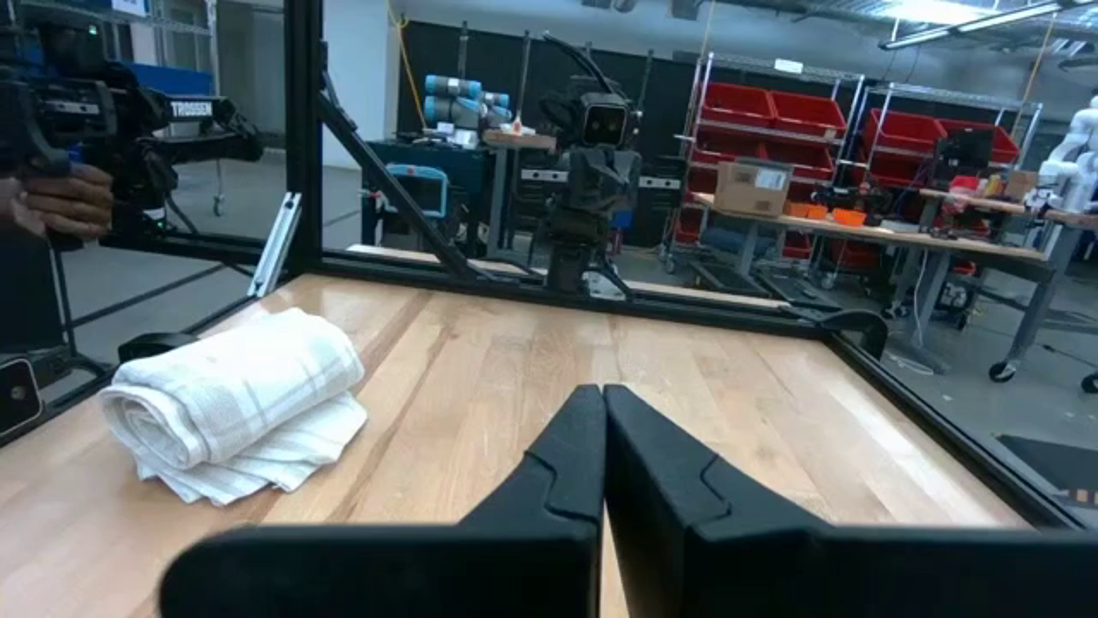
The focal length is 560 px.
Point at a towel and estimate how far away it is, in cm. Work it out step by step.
Pixel: (234, 414)
Opposite edges: (215, 335), (264, 484)
Span in pixels = √((264 − 215)² + (484 − 335)²) = 157 px
Physical span ≈ 10.1 cm
Depth = focal length × physical span / span in pixels = 560 × 10.1 / 157 = 36.0 cm
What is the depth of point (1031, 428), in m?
2.550
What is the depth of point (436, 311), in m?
0.673
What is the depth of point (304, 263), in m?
0.735
